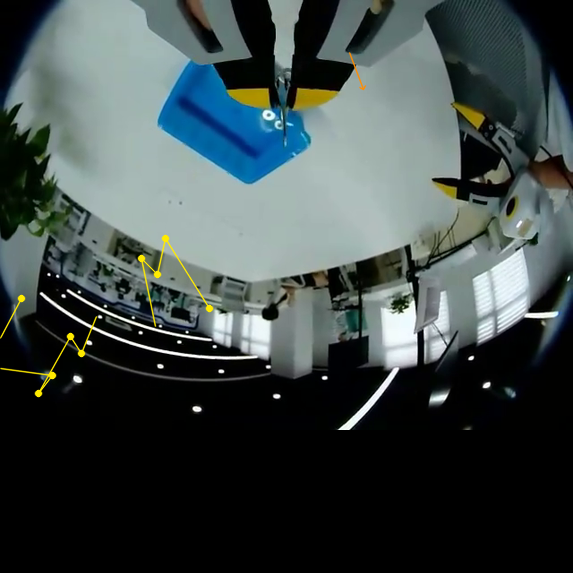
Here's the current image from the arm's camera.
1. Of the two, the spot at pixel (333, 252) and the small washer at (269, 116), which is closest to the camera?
small washer at (269, 116)
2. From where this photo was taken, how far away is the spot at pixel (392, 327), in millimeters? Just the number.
2985
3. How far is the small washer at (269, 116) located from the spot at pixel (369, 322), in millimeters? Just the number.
4772
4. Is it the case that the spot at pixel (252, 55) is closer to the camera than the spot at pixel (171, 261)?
Yes
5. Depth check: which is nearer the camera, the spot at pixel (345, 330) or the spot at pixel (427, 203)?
spot at pixel (427, 203)
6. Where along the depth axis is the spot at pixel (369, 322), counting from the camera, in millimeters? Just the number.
3421
